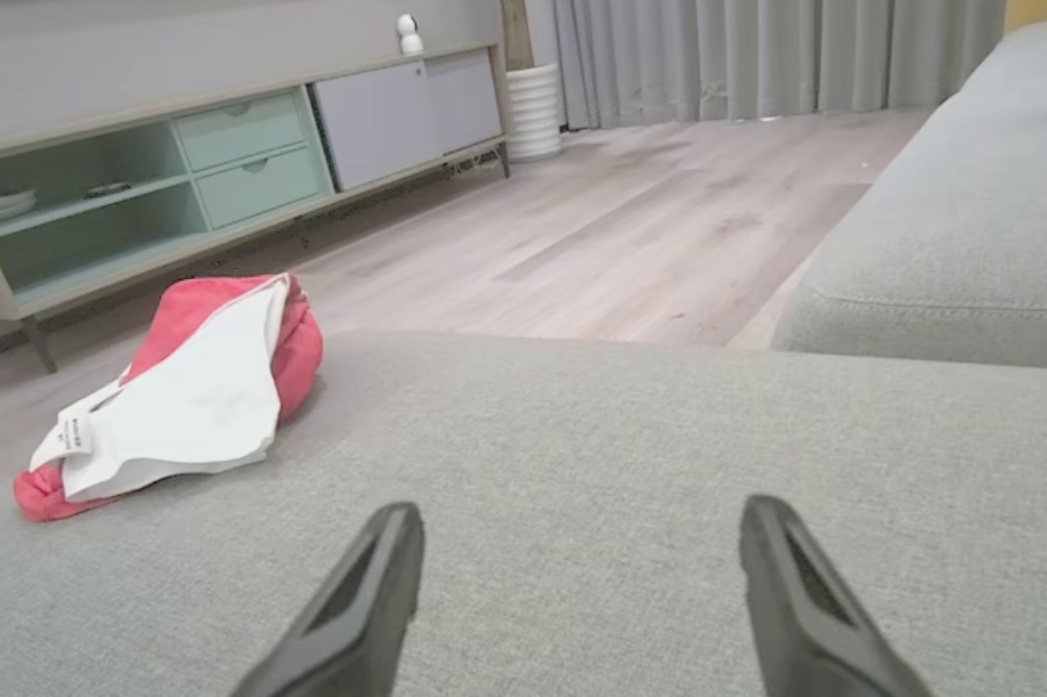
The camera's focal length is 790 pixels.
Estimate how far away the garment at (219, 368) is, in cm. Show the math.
Real size ≈ 16.0 cm
Endpoints: (104, 501), (296, 281)
Apparent size = sqrt((296 - 104)^2 + (501 - 281)^2) = 292 px
Depth = focal length * real size / apparent size = 790 * 16.0 / 292 = 43.3 cm
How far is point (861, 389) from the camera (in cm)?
38.4
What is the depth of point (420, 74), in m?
2.682
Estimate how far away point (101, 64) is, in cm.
216.1
